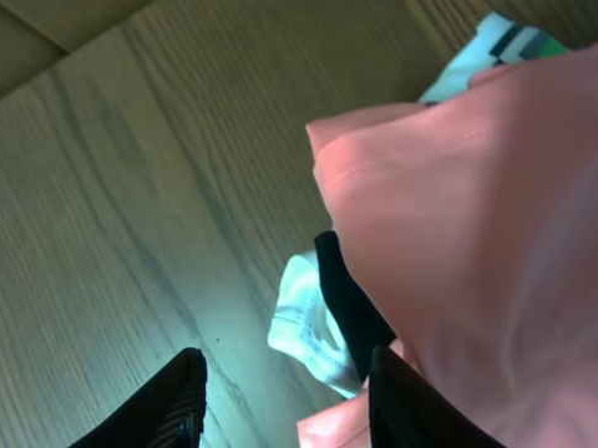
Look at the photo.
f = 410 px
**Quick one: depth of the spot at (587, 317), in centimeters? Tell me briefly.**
Looking through the camera, the spot at (587, 317) is about 15.2 cm away.

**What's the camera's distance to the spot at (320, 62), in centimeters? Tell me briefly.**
Relative to the camera, the spot at (320, 62) sits at a depth of 29.1 cm.

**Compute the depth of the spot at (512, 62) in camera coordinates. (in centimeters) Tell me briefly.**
Relative to the camera, the spot at (512, 62) sits at a depth of 20.9 cm.

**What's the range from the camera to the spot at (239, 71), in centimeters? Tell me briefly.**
From the lens, the spot at (239, 71) is about 29.6 cm away.

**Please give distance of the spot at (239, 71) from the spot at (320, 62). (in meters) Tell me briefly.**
The real-world distance between the spot at (239, 71) and the spot at (320, 62) is approximately 0.060 m.

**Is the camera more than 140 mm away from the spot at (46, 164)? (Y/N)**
Y

